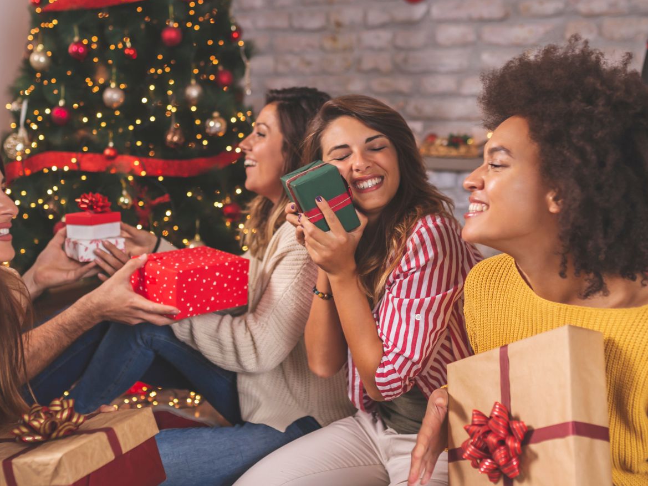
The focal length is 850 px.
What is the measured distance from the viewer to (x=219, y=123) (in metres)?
3.41

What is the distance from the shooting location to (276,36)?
4.35 meters

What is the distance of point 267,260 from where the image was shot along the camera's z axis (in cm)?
221

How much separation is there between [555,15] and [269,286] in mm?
2179

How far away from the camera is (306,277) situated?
208cm

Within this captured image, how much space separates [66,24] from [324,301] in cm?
202

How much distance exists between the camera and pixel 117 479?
146cm

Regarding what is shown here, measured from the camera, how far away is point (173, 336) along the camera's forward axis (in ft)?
7.09

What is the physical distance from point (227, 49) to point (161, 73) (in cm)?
31

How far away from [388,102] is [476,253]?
7.56 ft

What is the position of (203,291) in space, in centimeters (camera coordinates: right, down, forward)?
(-30, 12, 211)

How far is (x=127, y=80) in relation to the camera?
3376 mm

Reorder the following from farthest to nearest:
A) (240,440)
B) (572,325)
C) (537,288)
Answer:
(240,440)
(537,288)
(572,325)

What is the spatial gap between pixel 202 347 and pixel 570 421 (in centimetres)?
116

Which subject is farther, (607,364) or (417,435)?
(417,435)

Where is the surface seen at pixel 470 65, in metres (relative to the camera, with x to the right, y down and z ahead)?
(0.66, -0.80, 3.90)

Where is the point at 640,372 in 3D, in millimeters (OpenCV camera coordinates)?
(458, 189, 1274)

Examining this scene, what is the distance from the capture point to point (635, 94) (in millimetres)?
1309

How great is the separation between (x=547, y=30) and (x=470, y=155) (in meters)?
0.63

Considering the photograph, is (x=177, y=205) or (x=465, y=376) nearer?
(x=465, y=376)

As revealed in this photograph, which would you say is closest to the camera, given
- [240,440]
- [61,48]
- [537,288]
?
[537,288]

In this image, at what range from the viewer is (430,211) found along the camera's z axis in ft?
6.12

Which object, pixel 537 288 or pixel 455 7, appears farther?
pixel 455 7
